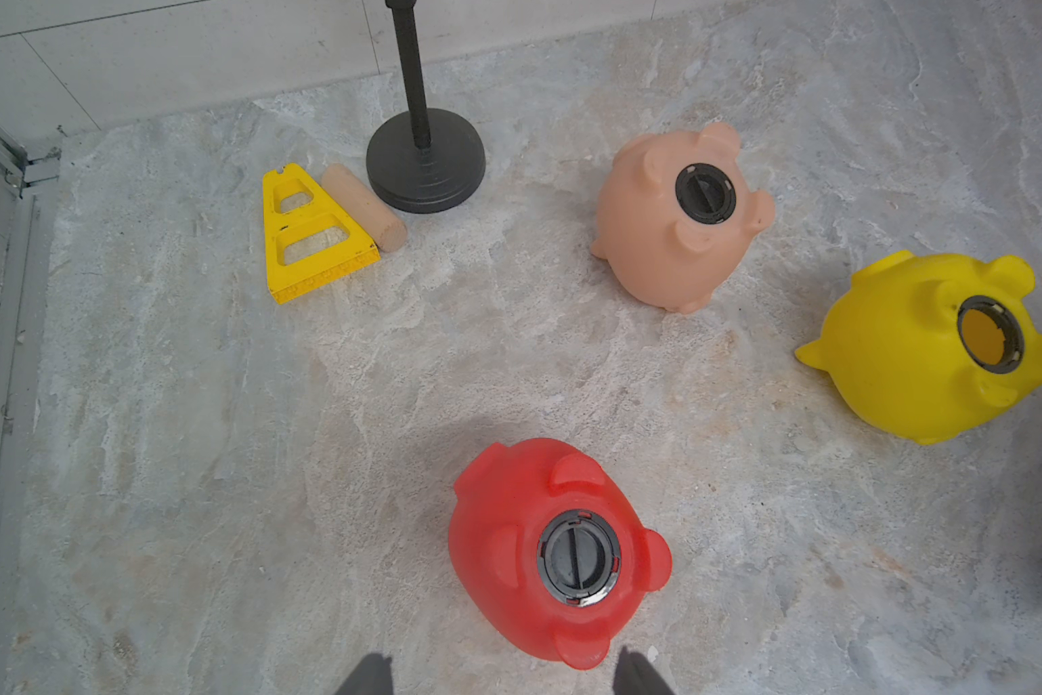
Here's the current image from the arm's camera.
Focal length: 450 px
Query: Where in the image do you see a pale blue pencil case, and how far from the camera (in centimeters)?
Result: no pale blue pencil case in view
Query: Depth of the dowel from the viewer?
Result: 39.1 centimetres
